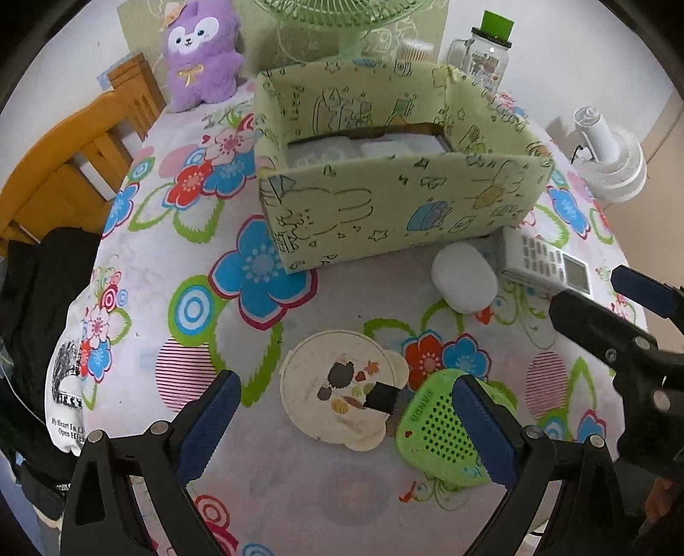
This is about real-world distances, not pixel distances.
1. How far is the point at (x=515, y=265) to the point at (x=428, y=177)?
Somewhere around 120 mm.
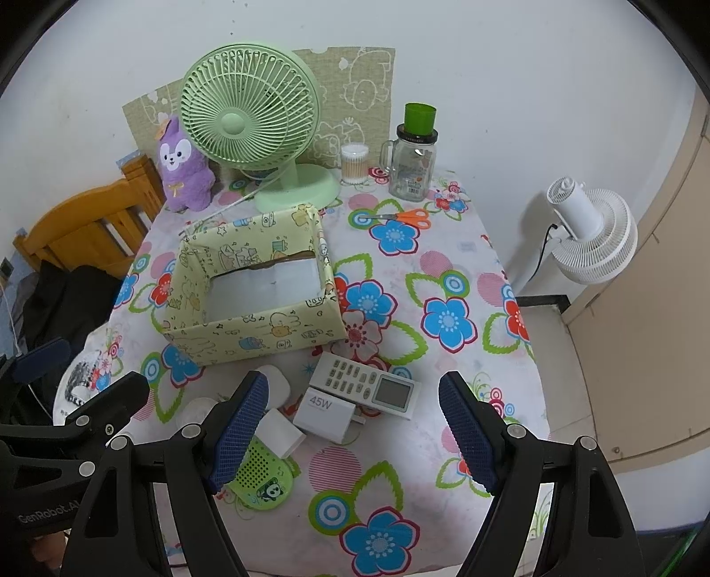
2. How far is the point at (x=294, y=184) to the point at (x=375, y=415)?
Somewhere around 430 mm.
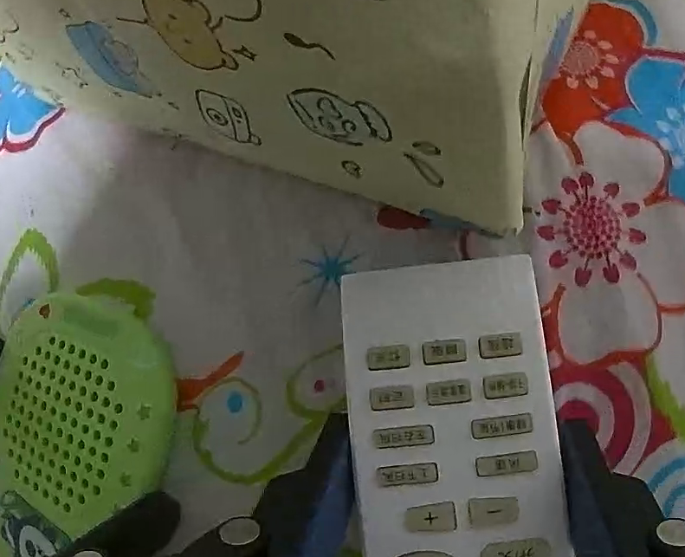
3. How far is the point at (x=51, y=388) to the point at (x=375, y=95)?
Somewhere around 123 mm.
